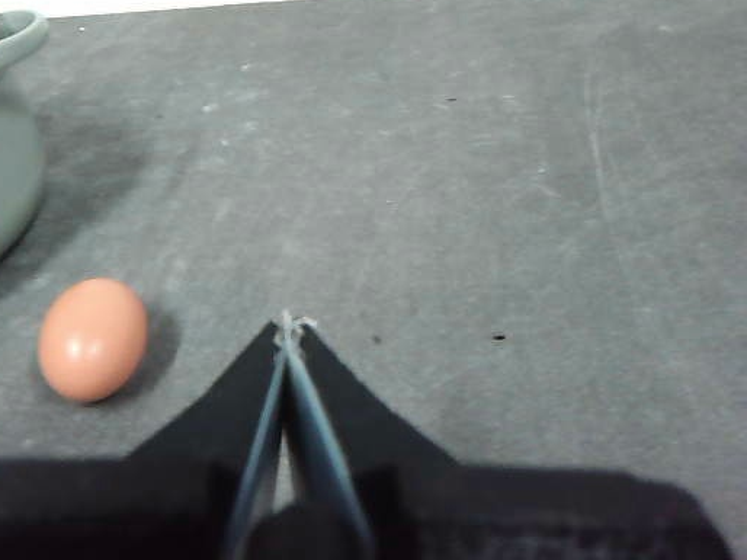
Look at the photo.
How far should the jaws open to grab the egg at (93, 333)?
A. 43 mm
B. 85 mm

A

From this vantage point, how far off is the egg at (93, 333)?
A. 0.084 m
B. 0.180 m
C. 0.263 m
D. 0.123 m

C

